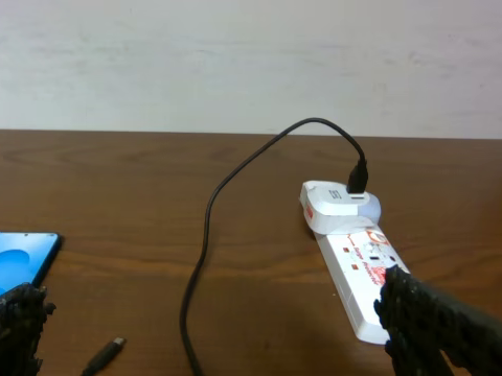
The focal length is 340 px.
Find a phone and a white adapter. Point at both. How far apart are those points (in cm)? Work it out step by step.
Phone: at (12, 261), depth: about 32.3 cm
White adapter: at (342, 214), depth: about 32.5 cm
Difference in the image plane: about 32.0 cm
Depth difference = 32.5 - 32.3 = 0.2 cm
Straight-line distance = sqrt(difference in the image plane^2 + depth difference^2) = sqrt(32.0^2 + 0.2^2) = 32.0 cm
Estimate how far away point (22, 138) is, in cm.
59.4
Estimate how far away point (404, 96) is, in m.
0.562
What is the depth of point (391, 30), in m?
0.513
